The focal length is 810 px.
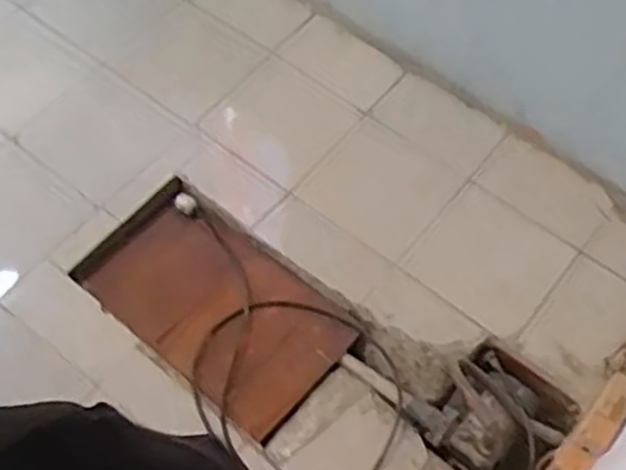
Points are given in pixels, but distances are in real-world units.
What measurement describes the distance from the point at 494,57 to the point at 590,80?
250 mm

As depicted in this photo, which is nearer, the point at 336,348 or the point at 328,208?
the point at 336,348

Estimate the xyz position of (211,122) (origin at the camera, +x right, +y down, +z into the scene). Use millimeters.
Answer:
(-249, -276, 1987)

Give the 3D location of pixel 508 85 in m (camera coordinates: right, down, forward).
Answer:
(0.502, -0.384, 2.081)

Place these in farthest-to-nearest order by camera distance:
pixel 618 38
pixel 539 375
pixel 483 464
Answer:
pixel 618 38 > pixel 539 375 > pixel 483 464

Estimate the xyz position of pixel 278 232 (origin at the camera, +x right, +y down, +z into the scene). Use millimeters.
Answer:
(-75, -6, 1756)

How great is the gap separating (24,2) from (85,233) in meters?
0.65

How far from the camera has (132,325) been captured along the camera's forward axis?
1648 mm

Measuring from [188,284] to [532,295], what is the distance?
2.412 ft

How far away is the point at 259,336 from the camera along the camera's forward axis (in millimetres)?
1630

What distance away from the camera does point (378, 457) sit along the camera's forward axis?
5.014 ft

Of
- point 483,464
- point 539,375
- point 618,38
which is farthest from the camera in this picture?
point 618,38

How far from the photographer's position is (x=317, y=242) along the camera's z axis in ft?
5.72

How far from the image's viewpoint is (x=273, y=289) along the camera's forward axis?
1.67 meters

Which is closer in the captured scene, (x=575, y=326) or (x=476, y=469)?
(x=476, y=469)

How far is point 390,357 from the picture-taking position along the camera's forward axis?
5.343 ft

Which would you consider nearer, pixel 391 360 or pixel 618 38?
pixel 391 360

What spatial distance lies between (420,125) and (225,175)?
1.641 feet

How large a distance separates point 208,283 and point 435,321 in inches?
18.78

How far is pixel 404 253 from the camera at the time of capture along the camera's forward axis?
69.42 inches

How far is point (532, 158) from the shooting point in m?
1.92

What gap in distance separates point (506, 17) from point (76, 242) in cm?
113.9

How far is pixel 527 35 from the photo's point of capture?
1.97m
